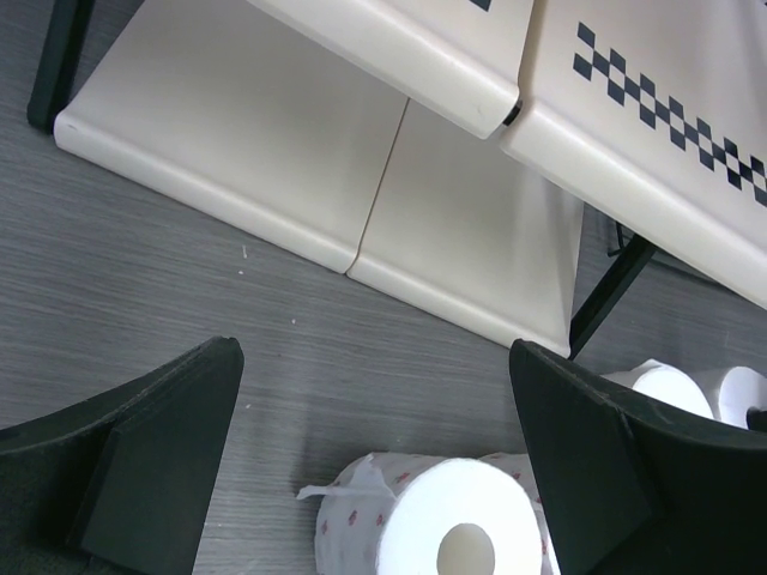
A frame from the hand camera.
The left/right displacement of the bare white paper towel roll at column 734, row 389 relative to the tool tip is 323 millimeters right.
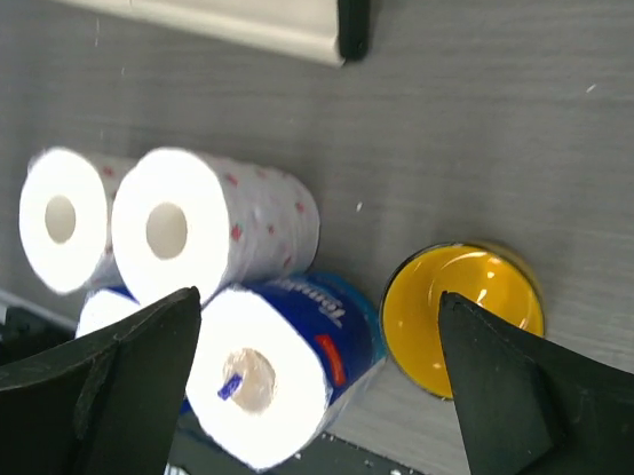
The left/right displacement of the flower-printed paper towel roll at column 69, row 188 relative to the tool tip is 190 millimeters left.
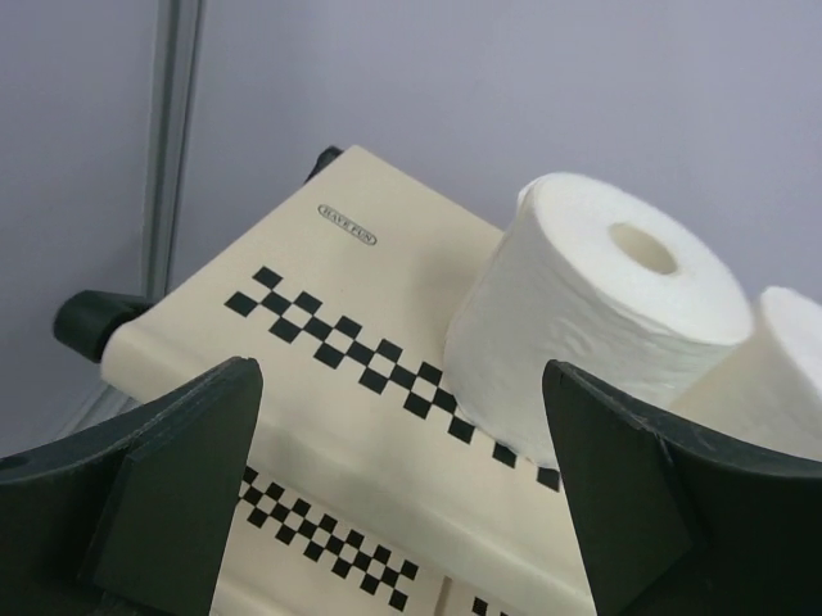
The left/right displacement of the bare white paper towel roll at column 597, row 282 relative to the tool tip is 73 millimeters right.
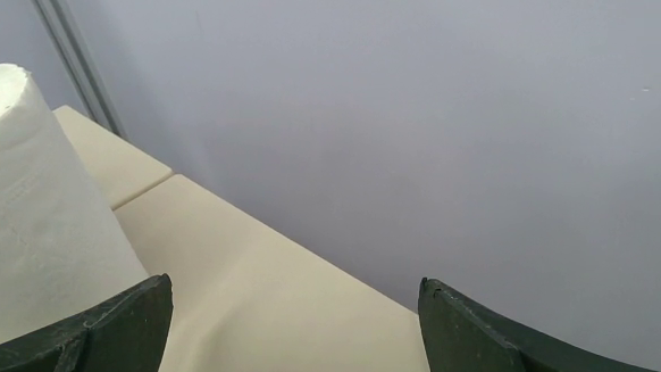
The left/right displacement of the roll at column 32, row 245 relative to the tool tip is 84 millimeters left.
